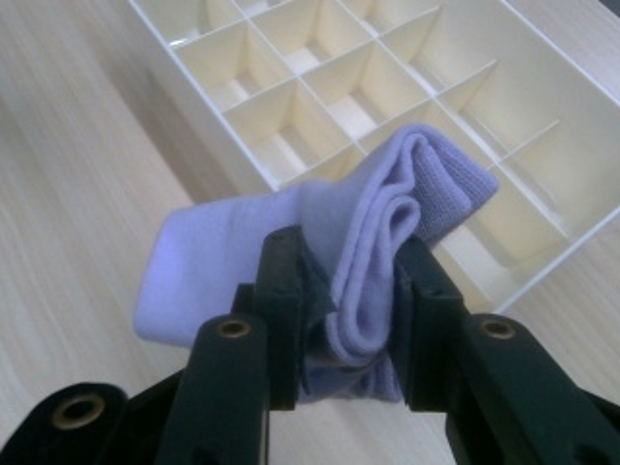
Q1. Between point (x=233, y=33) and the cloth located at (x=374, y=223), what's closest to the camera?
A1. The cloth located at (x=374, y=223).

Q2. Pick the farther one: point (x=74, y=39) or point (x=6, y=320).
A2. Point (x=74, y=39).

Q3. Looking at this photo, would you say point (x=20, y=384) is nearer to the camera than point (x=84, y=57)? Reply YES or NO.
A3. YES.

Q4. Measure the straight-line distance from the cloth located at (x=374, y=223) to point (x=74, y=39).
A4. 12.8 in.

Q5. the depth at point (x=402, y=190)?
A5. 3.6 in.

